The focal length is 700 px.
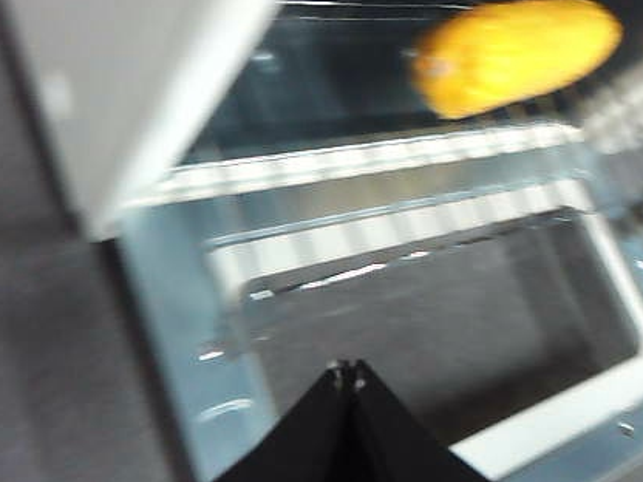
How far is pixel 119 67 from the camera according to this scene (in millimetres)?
186

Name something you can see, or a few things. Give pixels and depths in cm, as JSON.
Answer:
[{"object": "corn", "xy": [518, 56], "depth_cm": 30.8}]

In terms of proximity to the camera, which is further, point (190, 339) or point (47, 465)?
point (190, 339)

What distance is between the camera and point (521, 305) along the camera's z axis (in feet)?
1.269

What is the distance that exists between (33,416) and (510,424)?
19.5 centimetres

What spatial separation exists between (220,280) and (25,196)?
0.277 feet

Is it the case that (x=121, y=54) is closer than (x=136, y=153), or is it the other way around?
(x=121, y=54)

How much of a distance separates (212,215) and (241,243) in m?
0.019

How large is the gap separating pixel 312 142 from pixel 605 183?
21.7 cm

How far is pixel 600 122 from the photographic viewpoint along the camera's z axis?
0.395 metres

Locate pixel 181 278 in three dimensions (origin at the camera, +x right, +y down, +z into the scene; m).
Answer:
(-0.059, 0.016, 0.297)

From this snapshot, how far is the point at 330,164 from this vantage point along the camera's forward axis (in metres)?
0.332

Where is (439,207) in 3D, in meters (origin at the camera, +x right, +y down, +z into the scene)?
(0.063, -0.018, 0.370)

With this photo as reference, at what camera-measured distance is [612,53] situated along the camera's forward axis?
1.214ft

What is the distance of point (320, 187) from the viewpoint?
1.084 feet

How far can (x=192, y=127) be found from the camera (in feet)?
0.677

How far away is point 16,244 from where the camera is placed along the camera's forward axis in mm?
279

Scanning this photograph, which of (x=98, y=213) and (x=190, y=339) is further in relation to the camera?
(x=190, y=339)
